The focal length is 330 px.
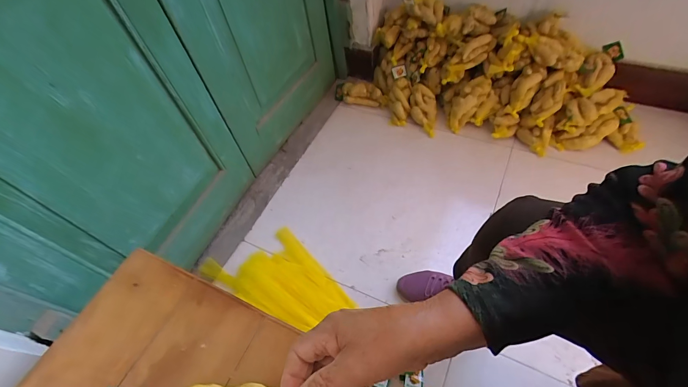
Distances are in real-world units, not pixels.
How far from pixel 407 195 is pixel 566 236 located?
0.716m

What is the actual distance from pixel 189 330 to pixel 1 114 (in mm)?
401

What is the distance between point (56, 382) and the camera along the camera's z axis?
0.386 m

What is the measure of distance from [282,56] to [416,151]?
1.675 feet

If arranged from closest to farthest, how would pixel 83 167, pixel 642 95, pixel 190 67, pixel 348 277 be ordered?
pixel 83 167
pixel 190 67
pixel 348 277
pixel 642 95

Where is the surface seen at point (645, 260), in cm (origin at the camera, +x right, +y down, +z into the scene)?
(23.6, 5.2, 26.1)

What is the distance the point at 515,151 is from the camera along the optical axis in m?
1.005

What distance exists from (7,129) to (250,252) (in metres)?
0.562

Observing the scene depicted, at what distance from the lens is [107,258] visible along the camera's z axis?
667mm

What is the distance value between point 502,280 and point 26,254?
0.690 meters

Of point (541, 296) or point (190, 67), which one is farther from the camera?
point (190, 67)

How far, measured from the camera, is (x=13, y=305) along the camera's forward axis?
1.687 ft

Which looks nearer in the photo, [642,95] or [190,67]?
[190,67]

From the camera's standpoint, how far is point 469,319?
24.9 centimetres

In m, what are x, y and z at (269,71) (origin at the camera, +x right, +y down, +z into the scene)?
(-0.218, -0.356, 0.971)

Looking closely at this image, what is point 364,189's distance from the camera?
102.5 centimetres

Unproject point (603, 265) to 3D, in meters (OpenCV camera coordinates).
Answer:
(0.200, 0.055, 0.256)

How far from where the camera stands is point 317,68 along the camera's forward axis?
1219mm

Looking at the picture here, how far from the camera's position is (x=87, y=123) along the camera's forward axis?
1.838 ft

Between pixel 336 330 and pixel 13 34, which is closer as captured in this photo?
pixel 336 330

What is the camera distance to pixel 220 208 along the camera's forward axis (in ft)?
3.041

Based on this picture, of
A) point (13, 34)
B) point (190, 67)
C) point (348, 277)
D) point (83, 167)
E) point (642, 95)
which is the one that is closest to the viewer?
point (13, 34)

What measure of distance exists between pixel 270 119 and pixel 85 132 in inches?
21.26
